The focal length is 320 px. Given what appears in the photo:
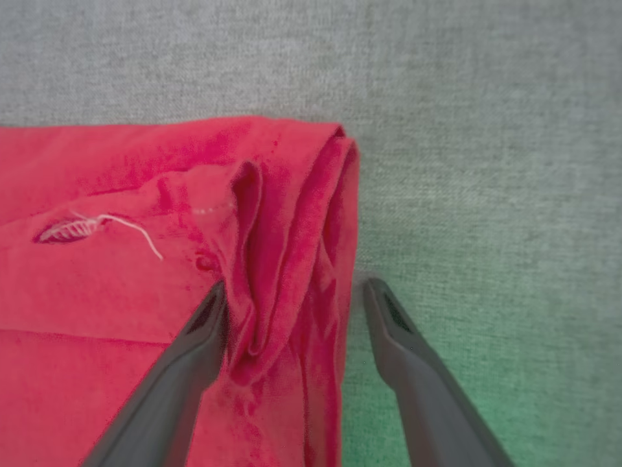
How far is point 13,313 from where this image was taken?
0.10m

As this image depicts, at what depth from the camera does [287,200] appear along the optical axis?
8.9 cm

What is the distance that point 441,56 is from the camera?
3.62 inches

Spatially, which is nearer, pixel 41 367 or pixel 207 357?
pixel 207 357

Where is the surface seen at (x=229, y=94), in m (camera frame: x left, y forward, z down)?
(0.027, 0.102, -0.045)

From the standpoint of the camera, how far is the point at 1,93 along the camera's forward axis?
0.12 m

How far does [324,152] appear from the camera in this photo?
8.9cm

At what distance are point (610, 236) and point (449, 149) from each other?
0.05 m

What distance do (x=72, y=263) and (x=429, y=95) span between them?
4.84 inches

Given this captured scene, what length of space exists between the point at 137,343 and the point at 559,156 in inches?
5.40

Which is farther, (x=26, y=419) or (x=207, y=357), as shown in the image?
(x=26, y=419)

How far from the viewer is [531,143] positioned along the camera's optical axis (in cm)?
8.7

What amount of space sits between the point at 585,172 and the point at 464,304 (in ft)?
0.15

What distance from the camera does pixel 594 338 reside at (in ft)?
0.28

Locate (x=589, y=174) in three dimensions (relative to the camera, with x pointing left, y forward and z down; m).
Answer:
(-0.072, 0.085, -0.015)

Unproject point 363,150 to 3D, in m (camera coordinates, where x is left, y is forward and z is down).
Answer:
(-0.015, 0.094, -0.024)

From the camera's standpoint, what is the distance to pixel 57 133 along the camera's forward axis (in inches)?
4.30

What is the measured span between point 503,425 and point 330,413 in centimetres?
4.8

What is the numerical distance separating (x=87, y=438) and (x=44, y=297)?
0.05m

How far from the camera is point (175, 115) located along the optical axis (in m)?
0.10
